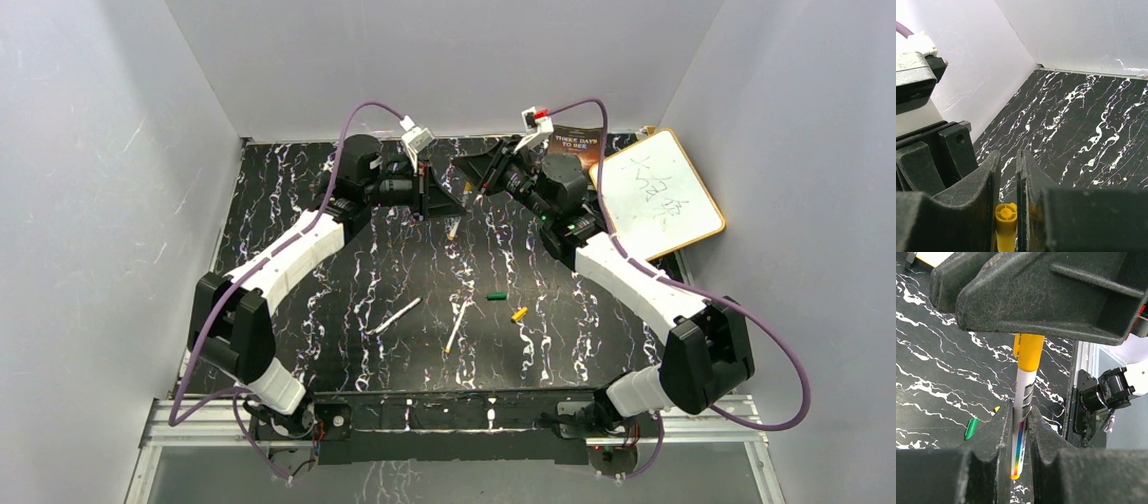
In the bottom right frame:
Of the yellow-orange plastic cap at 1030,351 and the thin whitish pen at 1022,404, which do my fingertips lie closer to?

The thin whitish pen

